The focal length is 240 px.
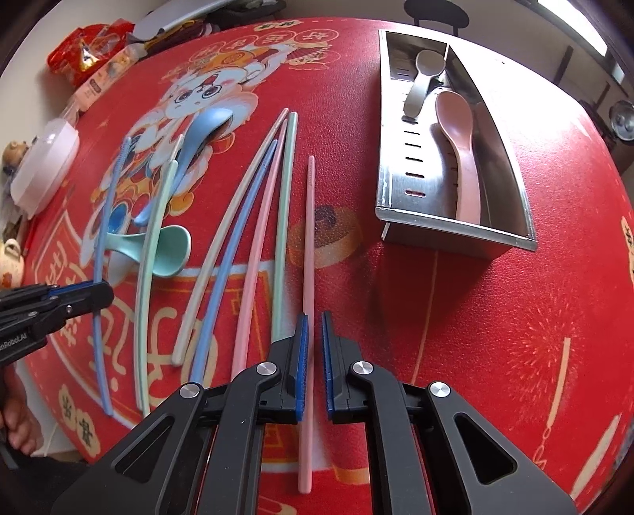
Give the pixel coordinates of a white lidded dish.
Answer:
(43, 166)

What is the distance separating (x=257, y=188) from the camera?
166 millimetres

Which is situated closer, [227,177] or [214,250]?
[214,250]

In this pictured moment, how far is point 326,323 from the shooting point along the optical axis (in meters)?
0.107

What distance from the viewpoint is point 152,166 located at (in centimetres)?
20.1

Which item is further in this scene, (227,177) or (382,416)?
(227,177)

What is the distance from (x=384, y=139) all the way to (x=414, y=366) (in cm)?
12.8

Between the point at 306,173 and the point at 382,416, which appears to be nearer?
the point at 382,416

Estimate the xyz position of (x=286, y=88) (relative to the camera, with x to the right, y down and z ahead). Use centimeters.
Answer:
(-2.7, -18.5, 21.1)

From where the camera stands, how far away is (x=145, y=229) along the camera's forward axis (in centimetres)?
17.4

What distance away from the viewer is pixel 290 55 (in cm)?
24.3

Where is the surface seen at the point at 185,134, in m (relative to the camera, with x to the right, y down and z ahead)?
(-0.122, -0.124, 0.190)

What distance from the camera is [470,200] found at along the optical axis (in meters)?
0.128

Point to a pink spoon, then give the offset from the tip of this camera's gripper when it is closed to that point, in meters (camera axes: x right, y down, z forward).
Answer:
[461, 150], offset (0.107, -0.118, 0.011)

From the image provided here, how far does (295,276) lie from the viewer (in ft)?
0.478

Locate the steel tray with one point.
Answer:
(511,234)

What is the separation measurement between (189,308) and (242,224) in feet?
0.216

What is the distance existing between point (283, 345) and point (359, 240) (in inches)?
3.17

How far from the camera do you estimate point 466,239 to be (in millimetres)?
112

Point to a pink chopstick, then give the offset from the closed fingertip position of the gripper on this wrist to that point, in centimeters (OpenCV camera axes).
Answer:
(308,237), offset (-0.4, -5.2, 2.1)

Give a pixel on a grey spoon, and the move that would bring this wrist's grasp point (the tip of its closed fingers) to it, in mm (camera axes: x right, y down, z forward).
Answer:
[422,77], offset (106, -218, 41)

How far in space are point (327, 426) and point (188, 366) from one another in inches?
3.73
